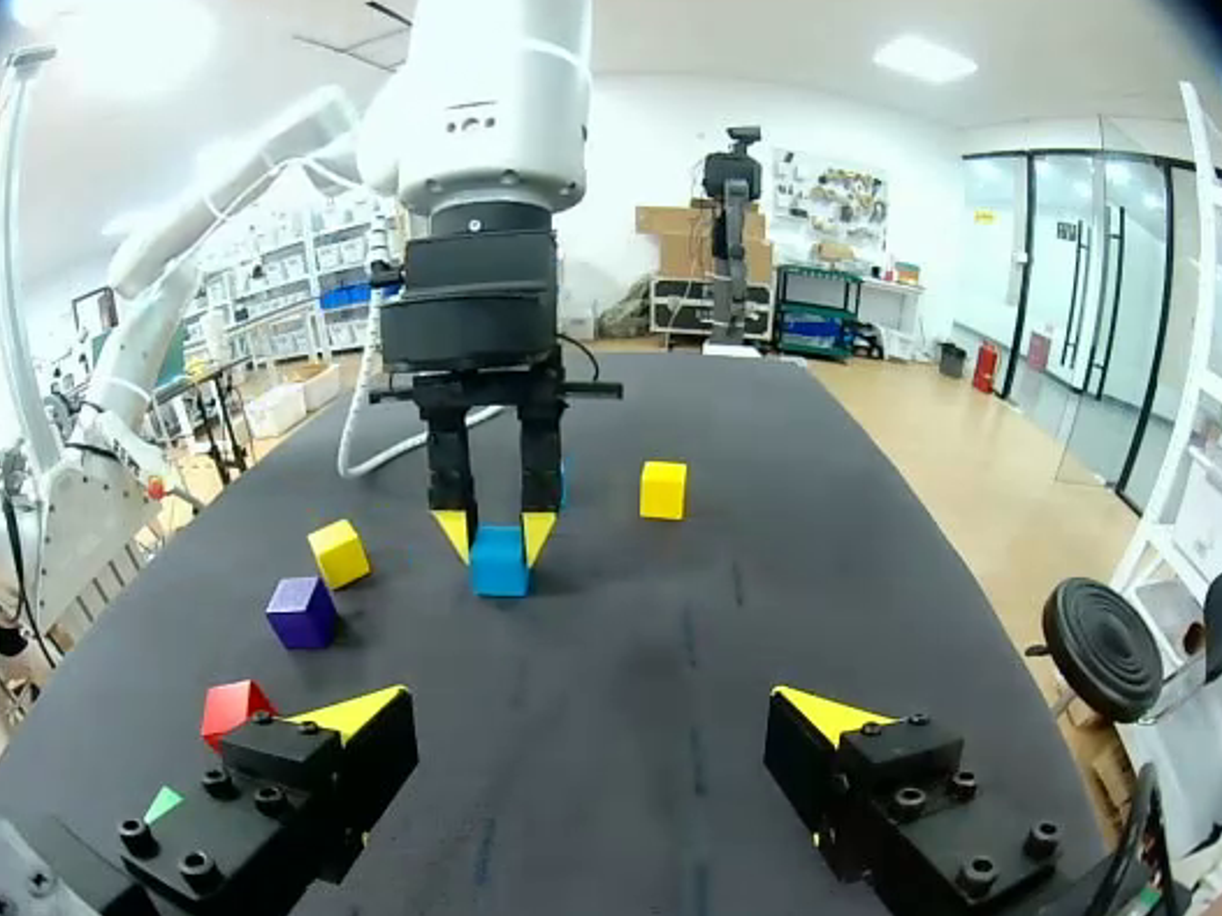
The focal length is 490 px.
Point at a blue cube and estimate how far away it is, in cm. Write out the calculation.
Position in the image: (497, 557)
Opposite edges: (499, 527), (499, 597)
Span in the image = 597 - 527 = 70 px
Actual span: about 4.1 cm
Depth = focal length * actual span / span in the image = 490 * 4.1 / 70 = 28.7 cm
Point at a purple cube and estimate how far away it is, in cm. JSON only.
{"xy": [302, 611], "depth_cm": 22.5}
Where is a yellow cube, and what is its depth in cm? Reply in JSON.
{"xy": [339, 550], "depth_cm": 27.7}
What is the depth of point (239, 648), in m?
0.233
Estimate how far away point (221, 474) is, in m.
1.319
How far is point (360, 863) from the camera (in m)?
0.142
